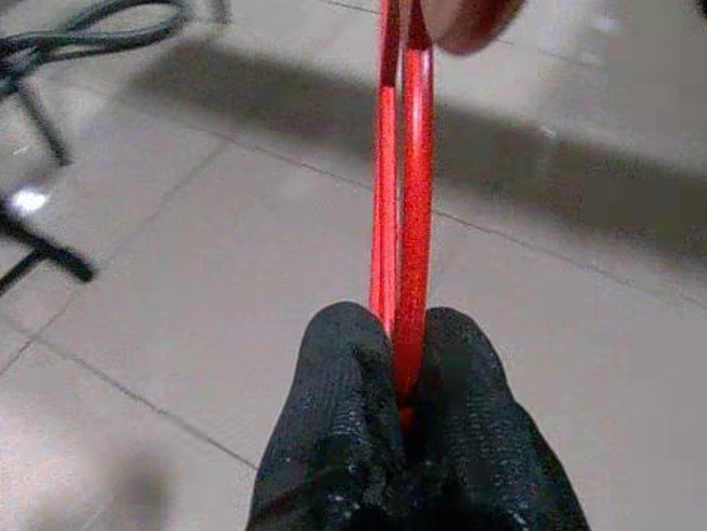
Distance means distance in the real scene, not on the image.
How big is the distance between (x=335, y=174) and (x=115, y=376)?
50.1 cm

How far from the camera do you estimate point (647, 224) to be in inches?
37.46

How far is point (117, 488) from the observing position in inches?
31.12

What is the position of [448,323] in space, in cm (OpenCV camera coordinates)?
(1.3, 0.8, 8.4)

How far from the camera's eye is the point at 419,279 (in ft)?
0.245

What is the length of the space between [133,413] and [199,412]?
9.9 centimetres

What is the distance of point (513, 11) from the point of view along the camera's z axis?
60 mm

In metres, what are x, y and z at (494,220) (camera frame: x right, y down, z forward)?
(0.231, -0.073, 0.989)

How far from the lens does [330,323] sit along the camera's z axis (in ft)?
0.261

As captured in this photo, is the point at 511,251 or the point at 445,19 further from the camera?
the point at 511,251

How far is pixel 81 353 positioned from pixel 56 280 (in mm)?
169

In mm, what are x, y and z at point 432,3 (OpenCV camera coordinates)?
(8, -27, 64)

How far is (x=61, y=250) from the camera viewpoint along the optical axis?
1.045 meters

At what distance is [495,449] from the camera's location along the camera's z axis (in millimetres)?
61

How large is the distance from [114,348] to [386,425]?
93.5 centimetres

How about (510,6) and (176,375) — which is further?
(176,375)

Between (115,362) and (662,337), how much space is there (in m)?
0.804

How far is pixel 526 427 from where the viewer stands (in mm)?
67

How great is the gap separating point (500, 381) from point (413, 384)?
0.036 feet

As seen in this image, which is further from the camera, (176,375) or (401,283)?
(176,375)

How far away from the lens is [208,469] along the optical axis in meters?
0.794
